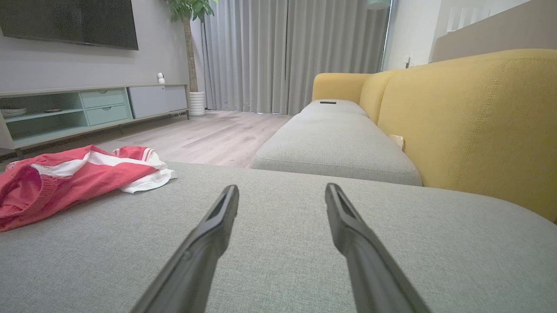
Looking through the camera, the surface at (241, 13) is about 350.8 centimeters away.
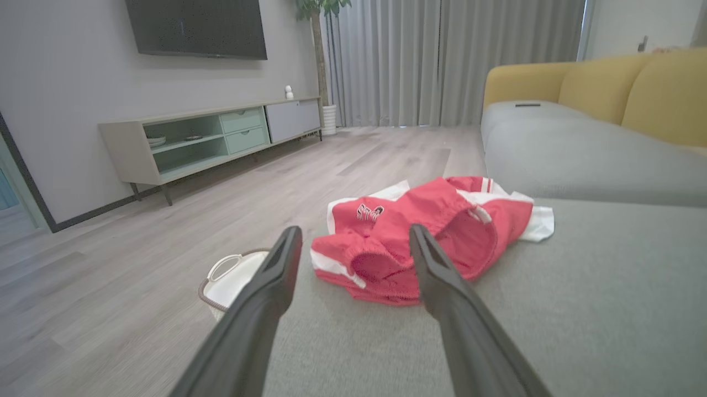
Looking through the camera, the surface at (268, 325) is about 7.4 centimeters away.
